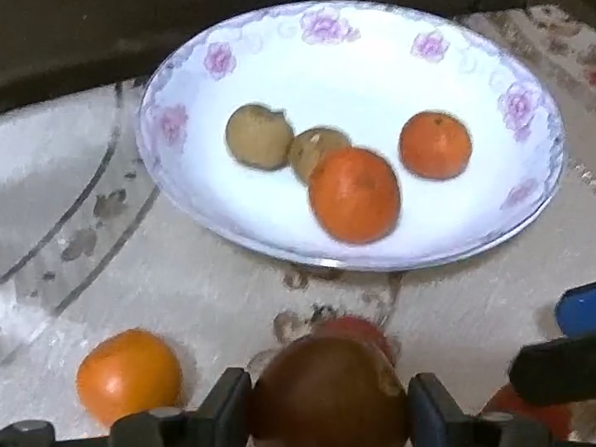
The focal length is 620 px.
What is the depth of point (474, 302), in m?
0.229
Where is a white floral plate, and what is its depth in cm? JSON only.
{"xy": [359, 68], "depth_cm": 31.1}
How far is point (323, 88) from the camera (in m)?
0.300
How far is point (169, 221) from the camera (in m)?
0.245
